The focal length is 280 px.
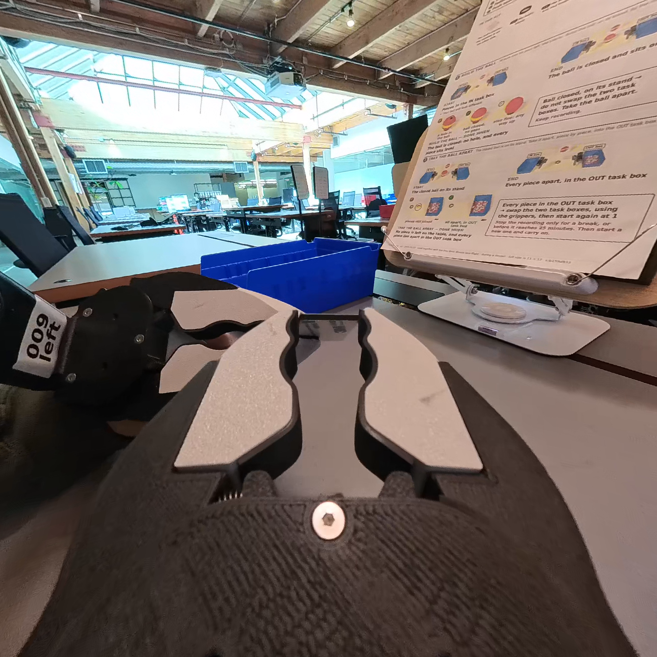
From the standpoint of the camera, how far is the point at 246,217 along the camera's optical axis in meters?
3.974

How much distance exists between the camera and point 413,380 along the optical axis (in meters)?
0.086

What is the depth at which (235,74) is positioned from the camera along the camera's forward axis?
4308mm

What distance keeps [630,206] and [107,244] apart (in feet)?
6.096

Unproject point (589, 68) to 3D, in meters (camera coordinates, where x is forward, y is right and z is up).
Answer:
(0.292, 0.277, 0.275)

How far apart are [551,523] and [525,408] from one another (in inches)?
9.75

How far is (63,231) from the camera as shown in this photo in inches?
111.48

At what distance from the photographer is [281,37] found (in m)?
4.242

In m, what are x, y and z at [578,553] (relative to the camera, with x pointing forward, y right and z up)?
(0.049, 0.045, -0.040)

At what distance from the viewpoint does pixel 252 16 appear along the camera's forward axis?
3.989m

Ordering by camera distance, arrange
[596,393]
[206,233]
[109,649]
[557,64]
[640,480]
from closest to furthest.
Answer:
[109,649] < [640,480] < [596,393] < [557,64] < [206,233]

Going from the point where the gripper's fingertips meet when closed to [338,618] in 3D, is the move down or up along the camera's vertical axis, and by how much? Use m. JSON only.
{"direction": "down", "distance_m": 0.050}

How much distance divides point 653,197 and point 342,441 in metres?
0.345

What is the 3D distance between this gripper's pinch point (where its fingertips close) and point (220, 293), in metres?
0.072

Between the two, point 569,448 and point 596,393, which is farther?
point 596,393

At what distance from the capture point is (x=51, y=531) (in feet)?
0.586

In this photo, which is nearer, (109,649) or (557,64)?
(109,649)

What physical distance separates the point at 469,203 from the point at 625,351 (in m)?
0.259

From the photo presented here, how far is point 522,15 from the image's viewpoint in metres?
0.365

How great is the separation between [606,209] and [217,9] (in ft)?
17.744

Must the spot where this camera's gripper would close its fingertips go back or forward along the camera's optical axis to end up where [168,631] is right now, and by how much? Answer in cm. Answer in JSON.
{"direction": "back", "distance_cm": 10.6}

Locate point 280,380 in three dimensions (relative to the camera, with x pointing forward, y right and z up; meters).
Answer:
(0.085, -0.015, -0.016)

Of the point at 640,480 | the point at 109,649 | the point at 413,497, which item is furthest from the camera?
the point at 640,480

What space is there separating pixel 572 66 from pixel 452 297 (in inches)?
12.66

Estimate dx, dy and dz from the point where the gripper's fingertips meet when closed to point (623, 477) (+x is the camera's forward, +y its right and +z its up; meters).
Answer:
(0.045, 0.203, -0.111)

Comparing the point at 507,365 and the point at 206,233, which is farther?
the point at 206,233

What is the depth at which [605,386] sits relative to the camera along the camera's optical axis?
10.89 inches
